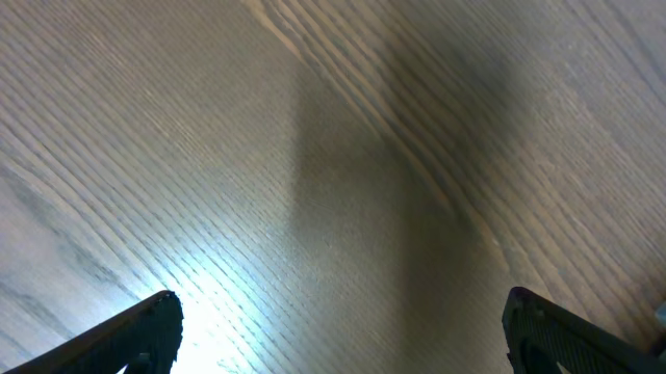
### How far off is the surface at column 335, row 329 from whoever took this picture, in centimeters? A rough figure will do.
23

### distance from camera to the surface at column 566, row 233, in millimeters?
261

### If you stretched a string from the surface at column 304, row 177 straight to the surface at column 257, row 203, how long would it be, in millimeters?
37

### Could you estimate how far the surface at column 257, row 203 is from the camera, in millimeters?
231

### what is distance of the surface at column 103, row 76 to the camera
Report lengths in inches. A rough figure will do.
9

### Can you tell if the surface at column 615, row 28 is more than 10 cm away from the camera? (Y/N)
Y

